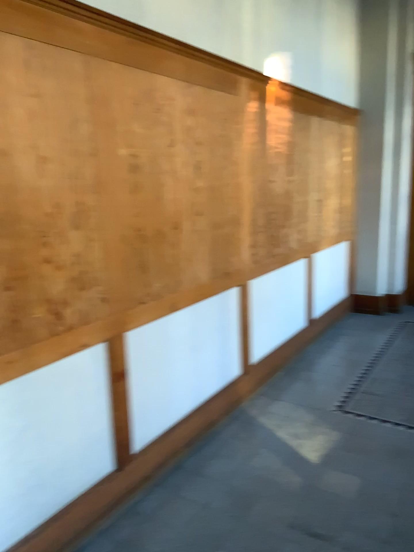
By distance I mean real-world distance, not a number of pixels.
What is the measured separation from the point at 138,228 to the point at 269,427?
1.58 m

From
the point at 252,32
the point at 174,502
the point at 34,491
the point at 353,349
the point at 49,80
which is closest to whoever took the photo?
the point at 49,80

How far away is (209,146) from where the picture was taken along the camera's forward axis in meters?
2.70

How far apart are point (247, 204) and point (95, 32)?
5.12 feet

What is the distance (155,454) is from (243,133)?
2.05m

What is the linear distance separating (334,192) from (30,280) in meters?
3.67

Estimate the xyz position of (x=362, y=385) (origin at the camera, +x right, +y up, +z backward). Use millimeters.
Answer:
(1180, -877, -3471)

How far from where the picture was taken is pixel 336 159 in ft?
15.4

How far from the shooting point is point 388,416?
3029mm

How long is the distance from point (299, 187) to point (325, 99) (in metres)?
1.01

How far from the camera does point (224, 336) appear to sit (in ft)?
10.1

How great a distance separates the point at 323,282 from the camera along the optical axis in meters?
4.68

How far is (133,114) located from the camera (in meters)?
2.13

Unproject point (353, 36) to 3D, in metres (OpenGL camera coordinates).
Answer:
(1.57, 2.48, -4.88)

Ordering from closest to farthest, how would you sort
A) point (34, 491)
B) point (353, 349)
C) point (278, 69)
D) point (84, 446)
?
point (34, 491) → point (84, 446) → point (278, 69) → point (353, 349)

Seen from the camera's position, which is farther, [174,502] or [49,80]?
[174,502]

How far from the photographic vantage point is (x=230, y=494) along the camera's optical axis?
2.32 m

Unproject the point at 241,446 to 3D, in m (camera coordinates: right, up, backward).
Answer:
(0.21, -1.05, -2.74)

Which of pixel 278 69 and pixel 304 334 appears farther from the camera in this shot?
pixel 304 334

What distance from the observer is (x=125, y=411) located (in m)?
2.24

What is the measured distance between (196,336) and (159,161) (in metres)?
1.08

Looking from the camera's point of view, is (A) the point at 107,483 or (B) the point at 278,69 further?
(B) the point at 278,69

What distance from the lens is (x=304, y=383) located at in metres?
3.53
